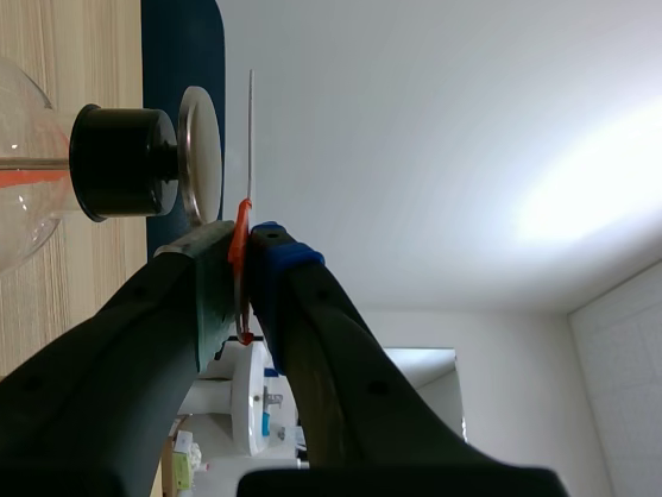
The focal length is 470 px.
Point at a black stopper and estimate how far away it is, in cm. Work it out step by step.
Position in the image: (124, 162)
Edges: (69, 163), (177, 163)
Apparent span = 177 − 69 = 108 px
Real span ≈ 3.3 cm
Depth = focal length × real span ÷ apparent span = 470 × 3.3 ÷ 108 = 14.4 cm
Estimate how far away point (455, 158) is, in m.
1.470
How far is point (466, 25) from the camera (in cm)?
106.4
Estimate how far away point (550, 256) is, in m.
1.989
